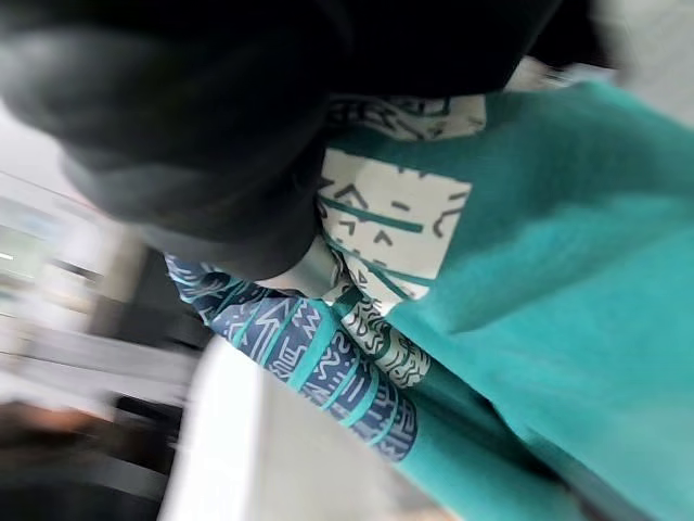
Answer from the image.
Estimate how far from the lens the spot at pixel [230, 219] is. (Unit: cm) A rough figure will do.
Roughly 7 centimeters from the viewpoint.
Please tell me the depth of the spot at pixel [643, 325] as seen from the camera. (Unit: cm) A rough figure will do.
Estimated at 9 centimeters.
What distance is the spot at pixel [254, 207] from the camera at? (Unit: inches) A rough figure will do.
3 inches, roughly.
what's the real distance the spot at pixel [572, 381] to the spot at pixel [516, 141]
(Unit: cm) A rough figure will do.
7 centimeters or so.
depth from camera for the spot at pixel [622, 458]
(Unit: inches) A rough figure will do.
Approximately 4 inches.
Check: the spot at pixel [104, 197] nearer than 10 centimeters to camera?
Yes
